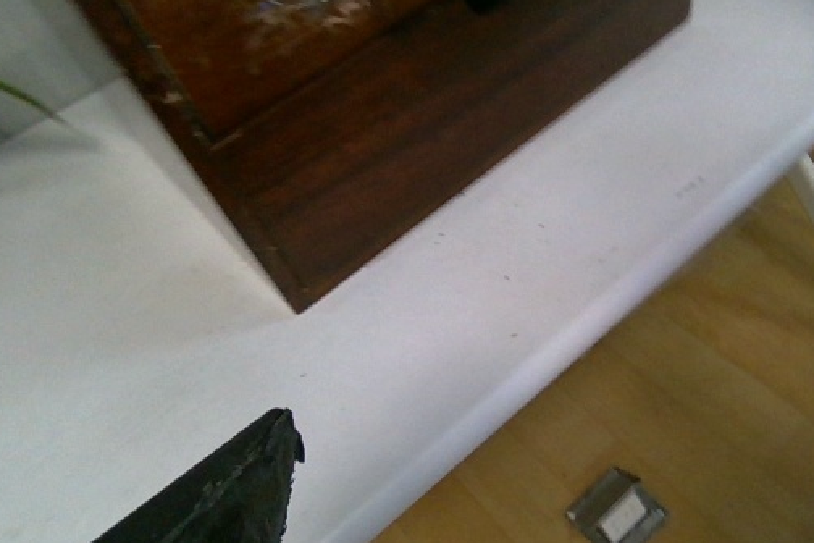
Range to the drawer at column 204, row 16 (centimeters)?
about 24.4 cm
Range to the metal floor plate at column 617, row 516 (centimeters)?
about 104.0 cm
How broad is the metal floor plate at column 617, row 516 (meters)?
about 0.123 m
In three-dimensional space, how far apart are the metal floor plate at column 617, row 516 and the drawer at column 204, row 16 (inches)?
about 37.8 in
